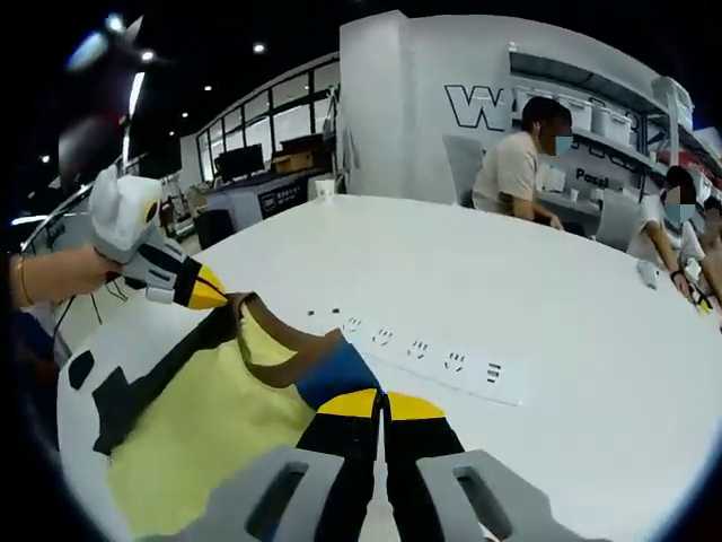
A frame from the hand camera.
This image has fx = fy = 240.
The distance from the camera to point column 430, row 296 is 32.8 cm.
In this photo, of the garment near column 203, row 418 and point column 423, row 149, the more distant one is point column 423, row 149.
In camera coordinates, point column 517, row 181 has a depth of 77.7 cm.
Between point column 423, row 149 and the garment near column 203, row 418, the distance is 254.8 cm.
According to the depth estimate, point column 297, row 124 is 310.6 cm from the camera.
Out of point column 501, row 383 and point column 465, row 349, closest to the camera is point column 501, row 383.
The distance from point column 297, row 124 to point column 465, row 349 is 412.7 cm.
